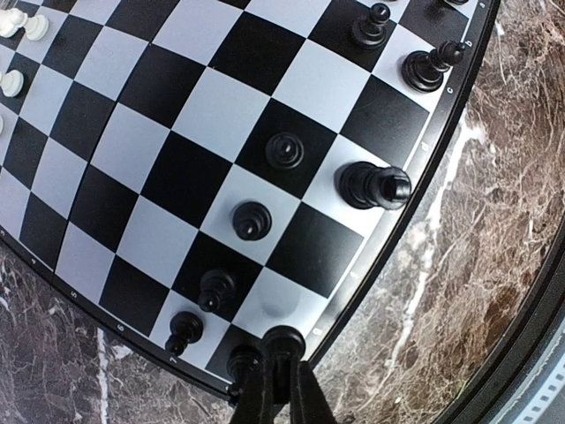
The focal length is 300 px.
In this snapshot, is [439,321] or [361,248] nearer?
[361,248]

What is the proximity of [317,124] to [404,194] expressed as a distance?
5.5cm

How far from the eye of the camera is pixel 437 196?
138mm

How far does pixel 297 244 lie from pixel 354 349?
0.237 feet

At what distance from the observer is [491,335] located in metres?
0.146

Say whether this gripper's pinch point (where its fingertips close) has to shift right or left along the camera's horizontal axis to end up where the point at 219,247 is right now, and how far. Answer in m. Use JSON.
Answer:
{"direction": "left", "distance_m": 0.026}

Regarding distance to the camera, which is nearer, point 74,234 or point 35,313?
point 74,234

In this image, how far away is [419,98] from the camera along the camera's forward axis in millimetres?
117

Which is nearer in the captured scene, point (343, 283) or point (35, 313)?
point (343, 283)

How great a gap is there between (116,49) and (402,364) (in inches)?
8.83

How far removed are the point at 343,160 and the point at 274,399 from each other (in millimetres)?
93

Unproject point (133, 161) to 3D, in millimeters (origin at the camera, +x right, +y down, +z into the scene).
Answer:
(-62, -23, 123)

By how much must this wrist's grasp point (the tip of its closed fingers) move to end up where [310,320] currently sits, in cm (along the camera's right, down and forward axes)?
(1.3, -0.6, 3.6)

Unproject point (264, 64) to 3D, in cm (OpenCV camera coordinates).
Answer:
(-0.4, -6.3, 11.7)

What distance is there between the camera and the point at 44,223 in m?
0.128

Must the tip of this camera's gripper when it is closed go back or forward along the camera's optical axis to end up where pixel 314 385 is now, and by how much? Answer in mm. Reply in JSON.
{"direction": "back", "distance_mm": 18}

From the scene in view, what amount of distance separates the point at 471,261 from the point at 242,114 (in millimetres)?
140

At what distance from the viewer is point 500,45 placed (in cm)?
12.6

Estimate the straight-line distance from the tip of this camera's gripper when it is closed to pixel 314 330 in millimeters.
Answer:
40

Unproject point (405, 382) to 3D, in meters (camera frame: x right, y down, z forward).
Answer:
(0.078, 0.101, 0.150)

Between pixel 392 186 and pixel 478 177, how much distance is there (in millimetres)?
96

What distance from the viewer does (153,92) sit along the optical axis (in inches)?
4.70

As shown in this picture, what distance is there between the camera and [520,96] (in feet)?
0.424

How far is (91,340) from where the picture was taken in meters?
0.153

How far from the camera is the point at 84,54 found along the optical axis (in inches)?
4.62
